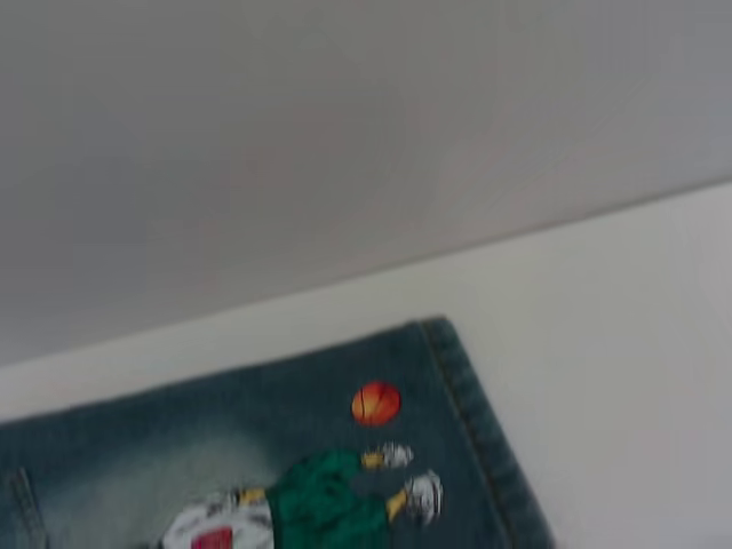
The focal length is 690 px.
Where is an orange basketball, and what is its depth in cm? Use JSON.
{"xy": [378, 403], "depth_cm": 38.5}
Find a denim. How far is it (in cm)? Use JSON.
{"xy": [97, 475], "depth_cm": 39.7}
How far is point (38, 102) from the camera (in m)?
0.36
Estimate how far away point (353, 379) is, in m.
0.40
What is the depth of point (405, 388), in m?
0.39
